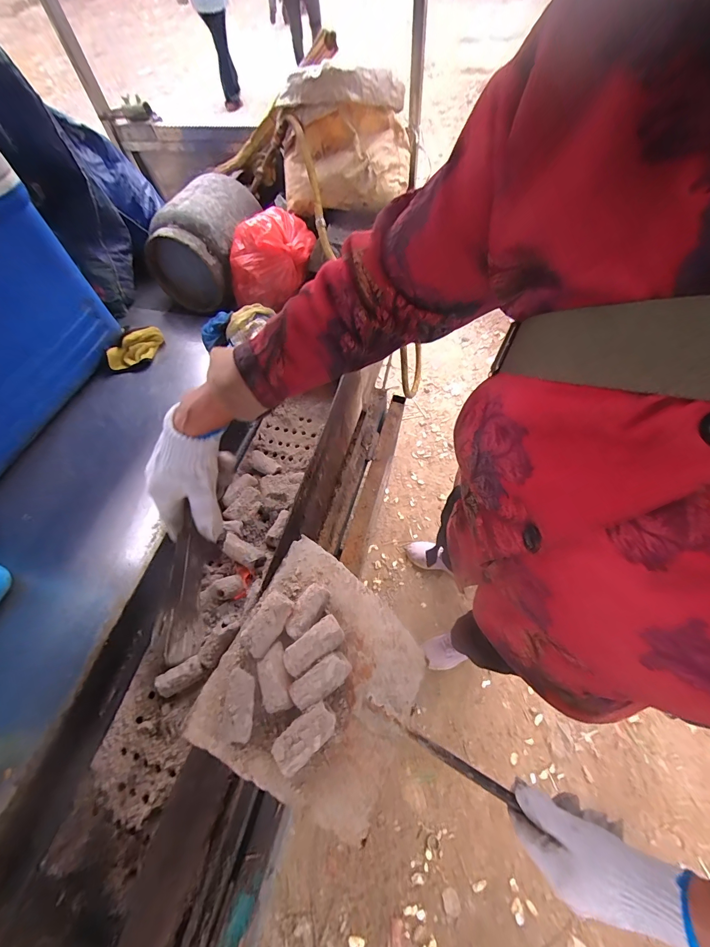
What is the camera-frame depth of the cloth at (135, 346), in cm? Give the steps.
Edge pixels: (106, 359), (164, 337)
True size parallel to the image plane ≈ 14.8 cm
Size in the image = √((164 − 106)² + (359 − 337)²) = 62 px
Focal length ≈ 360 px
Distance = focal length × true size ÷ size in the image = 360 × 14.8 ÷ 62 = 85.9 cm
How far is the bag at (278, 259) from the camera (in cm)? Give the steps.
Edge pixels: (275, 206), (275, 312)
True size parallel to the image plane ≈ 26.1 cm
Size in the image = 312 − 206 = 106 px
Distance = focal length × true size ÷ size in the image = 360 × 26.1 ÷ 106 = 88.6 cm
